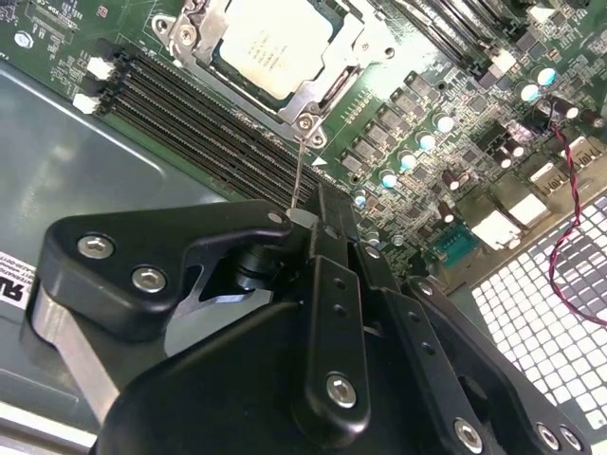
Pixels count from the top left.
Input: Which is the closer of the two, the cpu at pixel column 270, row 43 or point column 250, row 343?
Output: point column 250, row 343
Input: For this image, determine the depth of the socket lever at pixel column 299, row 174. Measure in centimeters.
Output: ~21.5 centimeters
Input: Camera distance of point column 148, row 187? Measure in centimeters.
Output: ~21.1 centimeters
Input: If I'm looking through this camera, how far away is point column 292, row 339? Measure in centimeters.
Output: ~7.8 centimeters
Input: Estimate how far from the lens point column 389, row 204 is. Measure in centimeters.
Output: ~22.8 centimeters
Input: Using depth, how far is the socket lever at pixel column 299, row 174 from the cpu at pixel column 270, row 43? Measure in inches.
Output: ~2.8 inches
